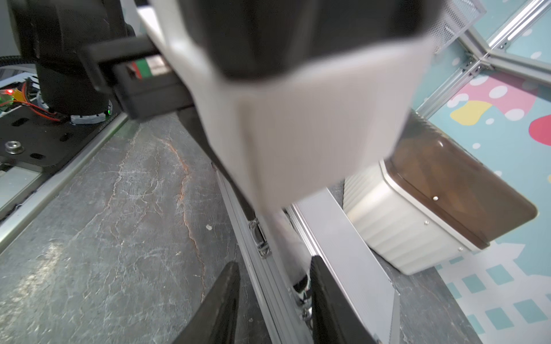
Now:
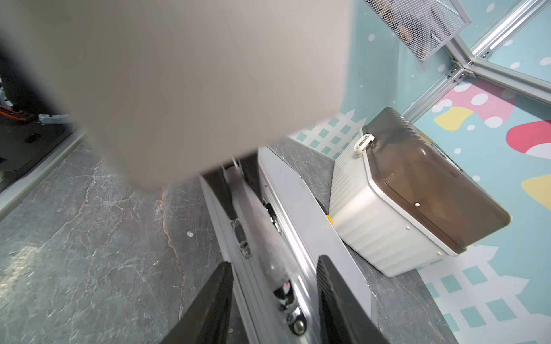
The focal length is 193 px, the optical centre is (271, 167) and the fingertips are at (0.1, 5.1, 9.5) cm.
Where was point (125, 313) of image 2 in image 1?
[152, 299]
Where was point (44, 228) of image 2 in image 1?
[78, 218]
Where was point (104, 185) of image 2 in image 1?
[129, 180]
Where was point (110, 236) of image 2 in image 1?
[136, 227]
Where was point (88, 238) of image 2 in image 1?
[116, 229]
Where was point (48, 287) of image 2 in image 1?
[83, 272]
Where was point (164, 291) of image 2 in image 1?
[187, 280]
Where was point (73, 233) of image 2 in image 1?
[103, 223]
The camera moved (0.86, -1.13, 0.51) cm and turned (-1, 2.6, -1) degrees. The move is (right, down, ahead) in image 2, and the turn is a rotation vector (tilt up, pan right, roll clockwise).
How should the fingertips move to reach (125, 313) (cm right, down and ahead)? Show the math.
Match in image 1: (152, 299)
Lens distortion: small
Without the rotation = (152, 299) rotated by (1, -2.6, 1) degrees = (139, 296)
Parallax in y = 296 - 313 = -17 px
Pixels from centre = 296 - 167 = 129 px
Depth = (focal length × move down - pixels from centre × move ahead) / parallax = (193 × (-1.13) - 129 × 0.51) / (-17) = (-218.09 - 65.79) / (-17) = -283.88 / (-17) = 16.7 cm
Right of the camera ≈ -12.7 cm
Down from the camera ≈ 11.9 cm
Offset = (right, down, depth) - fingertips = (-12.7, 11.9, 16.7) - (0.1, 5.1, 9.5) = (-12.8, 6.8, 7.2) cm
Would closing now pinch that exact spot? no
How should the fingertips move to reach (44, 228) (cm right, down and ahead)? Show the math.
Match in image 1: (78, 218)
Lens distortion: small
Without the rotation = (78, 218) rotated by (1, -2.6, 1) degrees = (60, 213)
Parallax in x = 60 - 44 = 16 px
Pixels from centre = 60 - 271 = -211 px
Depth = (focal length × move right - pixels from centre × move ahead) / parallax = (193 × 0.86 - (-211) × 0.51) / 16 = (165.98 - (-107.61)) / 16 = 273.59 / 16 = 17.1 cm
Right of the camera ≈ -20.2 cm
Down from the camera ≈ 5.1 cm
Offset = (right, down, depth) - fingertips = (-20.2, 5.1, 17.1) - (0.1, 5.1, 9.5) = (-20.3, 0.0, 7.6) cm
Would closing now pinch that exact spot? no
